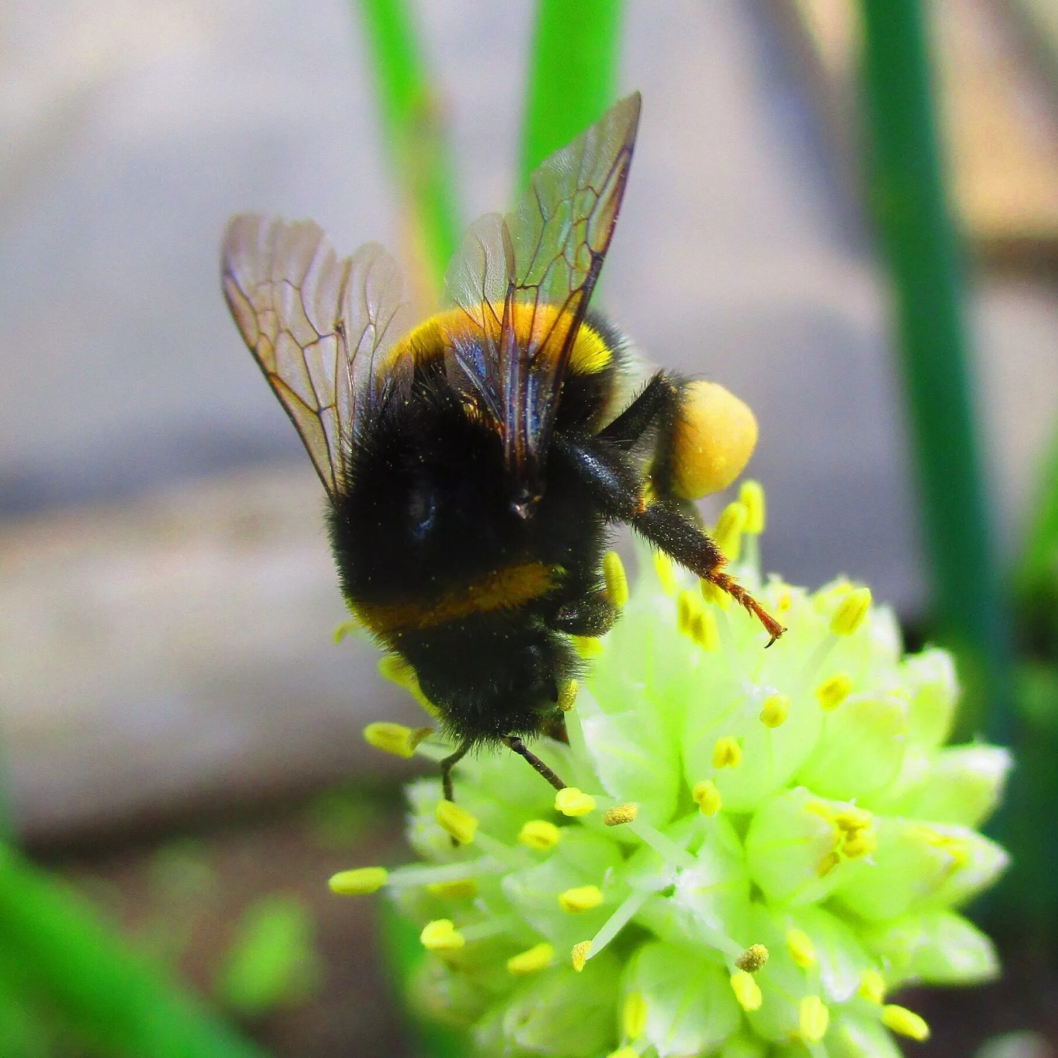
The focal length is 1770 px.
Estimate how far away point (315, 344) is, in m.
0.05
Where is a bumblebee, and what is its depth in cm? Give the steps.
Position in the image: (481, 437)
Opposite edges: (465, 236), (561, 786)
Span in pixels = √((561 − 465)² + (786 − 236)²) = 558 px
Real span ≈ 1.6 cm
Distance from the camera = focal length × real span ÷ span in pixels = 1770 × 1.6 ÷ 558 = 5.1 cm
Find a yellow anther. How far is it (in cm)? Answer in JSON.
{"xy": [395, 738], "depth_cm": 5.5}
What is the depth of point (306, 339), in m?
0.05
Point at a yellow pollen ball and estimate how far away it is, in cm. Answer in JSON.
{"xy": [710, 440], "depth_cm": 5.4}
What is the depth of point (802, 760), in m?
0.05
